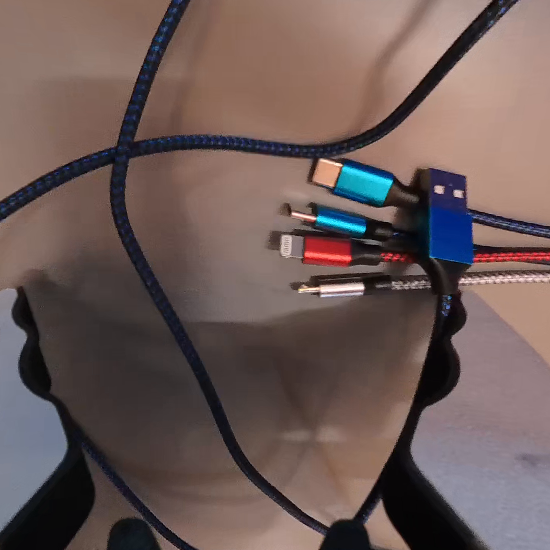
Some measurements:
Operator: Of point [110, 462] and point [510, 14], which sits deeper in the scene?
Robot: point [110, 462]
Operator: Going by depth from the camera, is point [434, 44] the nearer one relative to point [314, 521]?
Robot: yes
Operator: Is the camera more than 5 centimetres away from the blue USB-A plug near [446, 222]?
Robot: yes
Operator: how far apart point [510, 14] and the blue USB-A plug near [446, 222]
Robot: 5.3 centimetres
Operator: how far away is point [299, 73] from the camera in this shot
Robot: 11.8 centimetres
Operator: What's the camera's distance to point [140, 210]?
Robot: 12.8 centimetres
